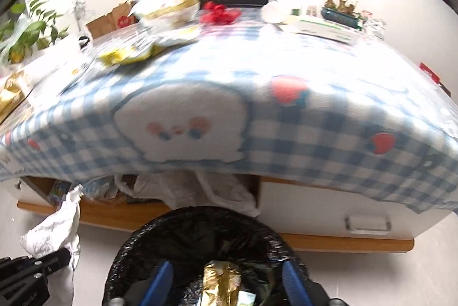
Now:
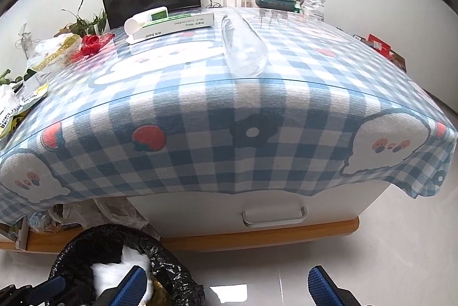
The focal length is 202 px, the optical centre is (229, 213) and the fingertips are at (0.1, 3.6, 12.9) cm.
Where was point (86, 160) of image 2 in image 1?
[311, 134]
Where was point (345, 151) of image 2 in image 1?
[453, 187]
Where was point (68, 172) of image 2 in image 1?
[272, 138]
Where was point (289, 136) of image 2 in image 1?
[437, 171]
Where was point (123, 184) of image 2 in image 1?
[316, 170]
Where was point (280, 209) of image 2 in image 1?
[373, 220]
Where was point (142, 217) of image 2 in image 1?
[257, 205]
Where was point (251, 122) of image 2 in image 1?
[432, 157]
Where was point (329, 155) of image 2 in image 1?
[446, 188]
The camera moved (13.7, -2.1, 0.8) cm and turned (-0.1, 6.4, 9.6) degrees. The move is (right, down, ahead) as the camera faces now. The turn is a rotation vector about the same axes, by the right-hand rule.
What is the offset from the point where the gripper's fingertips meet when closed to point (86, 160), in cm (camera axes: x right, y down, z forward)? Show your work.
In image 1: (311, 134)
Lens distortion: too large to triangulate
Depth by eye ~ 11.8 cm
Right of the camera ~ -10.6 cm
Down from the camera ~ -3.9 cm
Offset = (right, down, depth) - fingertips = (-10.6, -3.9, 11.8) - (0.1, 3.6, 12.9) = (-10.7, -7.5, -1.1) cm
Between the fingers? no
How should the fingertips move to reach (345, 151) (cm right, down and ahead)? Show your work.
In image 1: (453, 187)
Lens distortion: too large to triangulate
Depth by eye ~ 13.2 cm
Right of the camera ~ 9.0 cm
Down from the camera ~ -4.8 cm
Offset = (right, down, depth) - fingertips = (9.0, -4.8, 13.2) - (0.1, 3.6, 12.9) = (8.9, -8.4, 0.3) cm
Between the fingers? no
